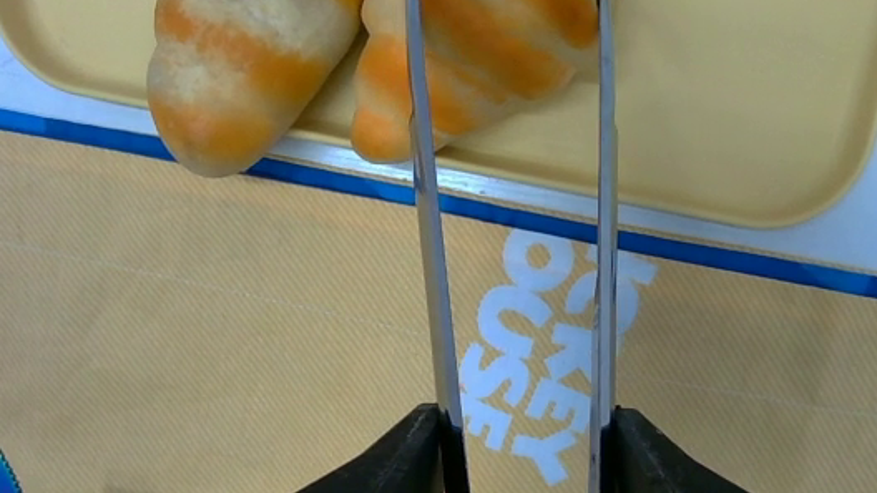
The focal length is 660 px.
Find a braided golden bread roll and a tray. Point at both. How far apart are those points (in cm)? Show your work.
Braided golden bread roll: pixel (256, 10), depth ≈ 18.8 cm
Tray: pixel (758, 40), depth ≈ 21.7 cm
Gap across the image ≈ 15.6 cm
Depth gap = 21.7 − 18.8 = 2.9 cm
Total distance = √(gap across the image² + depth gap²) = √(15.6² + 2.9²) = 15.9 cm
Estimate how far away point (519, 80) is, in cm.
19.2
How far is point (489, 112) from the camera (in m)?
0.201
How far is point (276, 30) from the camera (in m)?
0.191
